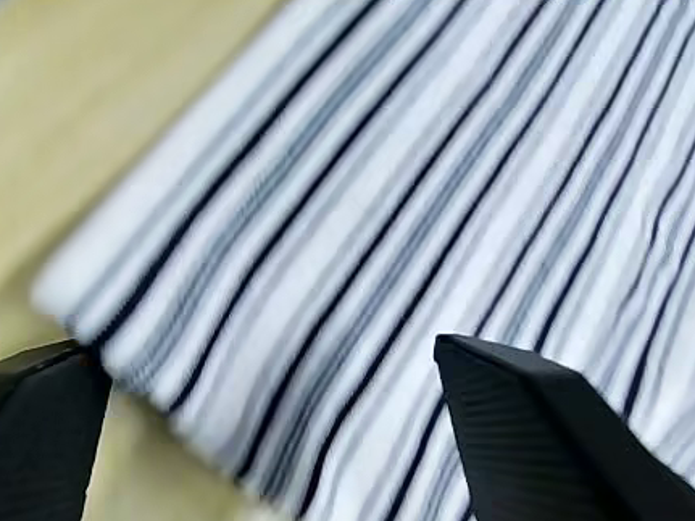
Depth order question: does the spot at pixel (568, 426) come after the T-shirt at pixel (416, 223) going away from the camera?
No.
